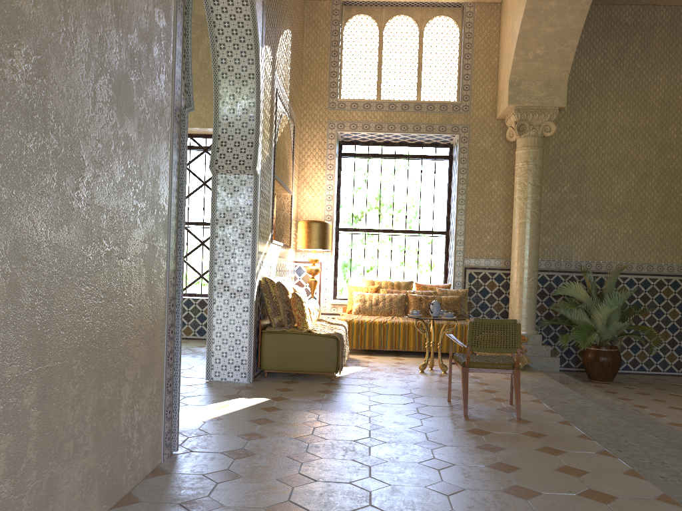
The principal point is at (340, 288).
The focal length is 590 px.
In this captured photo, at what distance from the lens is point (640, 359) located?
13.5 metres

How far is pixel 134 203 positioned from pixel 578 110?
1192 cm

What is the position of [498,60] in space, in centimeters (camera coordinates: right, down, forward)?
(359, -521, 1345)

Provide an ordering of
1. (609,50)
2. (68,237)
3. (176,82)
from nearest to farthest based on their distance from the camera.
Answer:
(68,237) < (176,82) < (609,50)

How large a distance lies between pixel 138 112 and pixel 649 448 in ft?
19.1

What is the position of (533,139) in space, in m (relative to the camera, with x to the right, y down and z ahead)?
(4.09, -3.17, 12.54)

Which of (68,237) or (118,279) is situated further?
(118,279)

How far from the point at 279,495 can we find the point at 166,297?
1.90 meters

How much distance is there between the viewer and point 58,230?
325 centimetres

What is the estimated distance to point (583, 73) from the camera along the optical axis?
43.8 feet

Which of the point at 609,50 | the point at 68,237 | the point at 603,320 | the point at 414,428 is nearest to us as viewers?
the point at 68,237

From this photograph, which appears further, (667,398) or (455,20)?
(455,20)

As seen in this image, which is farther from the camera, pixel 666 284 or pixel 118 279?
pixel 666 284

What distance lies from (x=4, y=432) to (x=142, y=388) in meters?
1.74

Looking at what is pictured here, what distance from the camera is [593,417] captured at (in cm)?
741

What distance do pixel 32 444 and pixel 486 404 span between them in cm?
604

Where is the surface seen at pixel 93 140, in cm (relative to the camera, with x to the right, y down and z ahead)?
(-152, -91, 362)

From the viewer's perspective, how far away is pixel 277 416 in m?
6.86

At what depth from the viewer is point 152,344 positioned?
4755 millimetres

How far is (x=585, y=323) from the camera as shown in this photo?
1159 centimetres

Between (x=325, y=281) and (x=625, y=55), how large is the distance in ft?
27.9

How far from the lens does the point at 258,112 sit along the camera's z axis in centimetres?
867

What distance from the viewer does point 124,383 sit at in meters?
4.22
